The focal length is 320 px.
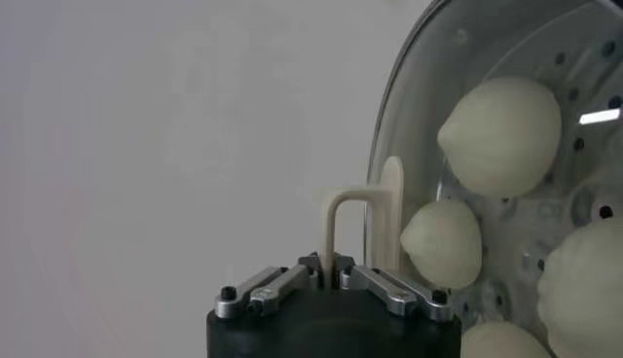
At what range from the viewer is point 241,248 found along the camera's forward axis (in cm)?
49.5

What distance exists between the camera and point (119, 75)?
1.594 feet

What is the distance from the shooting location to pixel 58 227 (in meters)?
0.488

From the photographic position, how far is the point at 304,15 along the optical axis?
49.6 centimetres

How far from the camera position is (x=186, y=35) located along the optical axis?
1.600 ft

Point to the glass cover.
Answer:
(384,156)

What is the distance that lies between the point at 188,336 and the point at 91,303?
0.156 metres

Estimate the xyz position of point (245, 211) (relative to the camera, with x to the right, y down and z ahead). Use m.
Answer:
(-0.101, 0.042, 0.495)

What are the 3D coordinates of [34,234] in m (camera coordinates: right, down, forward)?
(-0.425, 0.078, 0.488)

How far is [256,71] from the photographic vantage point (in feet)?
1.606

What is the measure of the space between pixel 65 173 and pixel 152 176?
0.436 feet

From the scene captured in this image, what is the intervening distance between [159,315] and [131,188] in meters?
0.200

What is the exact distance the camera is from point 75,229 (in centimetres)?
48.9

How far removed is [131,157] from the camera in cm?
48.7

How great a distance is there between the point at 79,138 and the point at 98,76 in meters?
0.100
